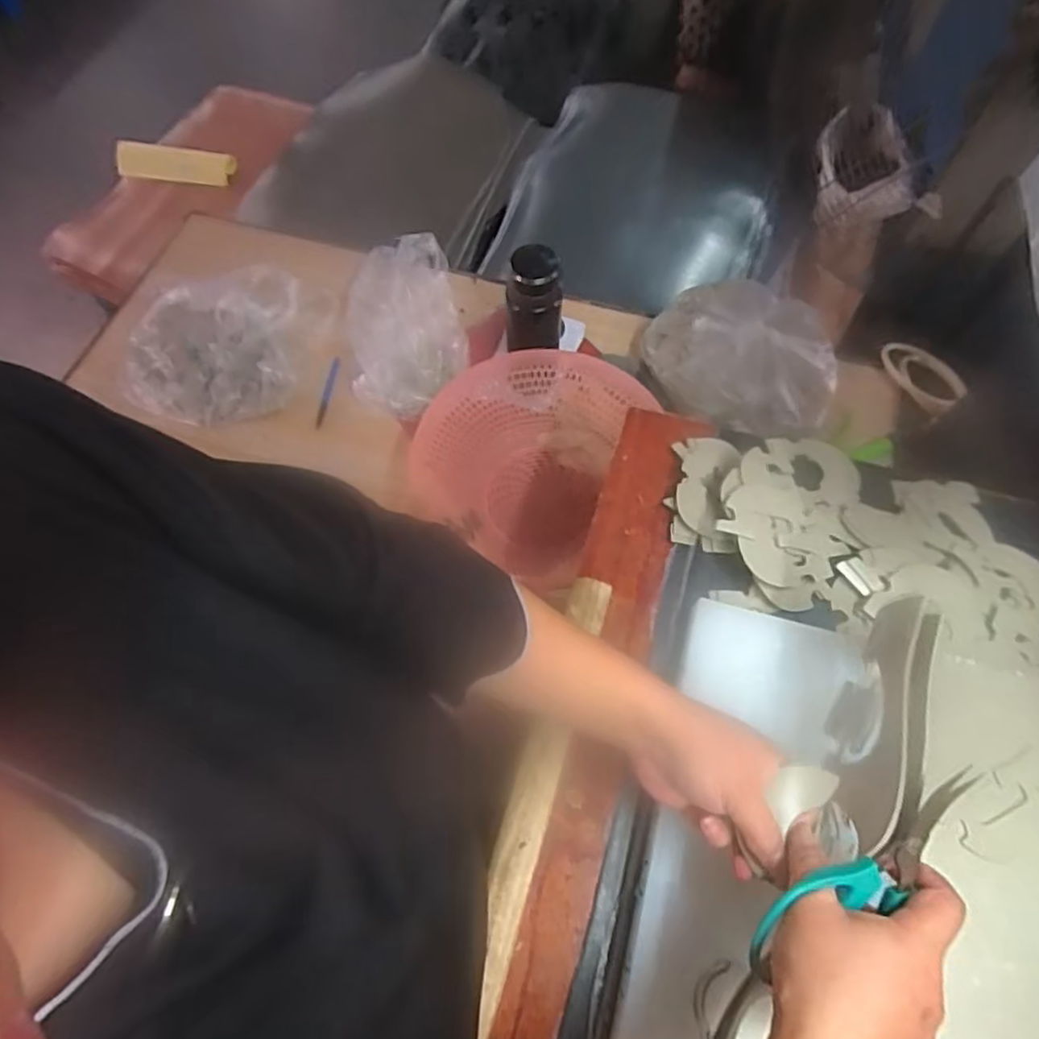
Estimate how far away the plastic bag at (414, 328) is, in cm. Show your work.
Edge pixels: (406, 235), (406, 423)
Real size across the view ≈ 28.0 cm
Size in the image = 423 - 235 = 188 px
Focal length ≈ 640 px
Depth = focal length · real size / size in the image = 640 · 28.0 / 188 = 95.3 cm
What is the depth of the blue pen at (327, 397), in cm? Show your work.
Edge pixels: (337, 356), (316, 428)
Real size across the view ≈ 11.2 cm
Size in the image = √((337 - 316)² + (428 - 356)²) = 75 px
Depth = focal length · real size / size in the image = 640 · 11.2 / 75 = 95.6 cm
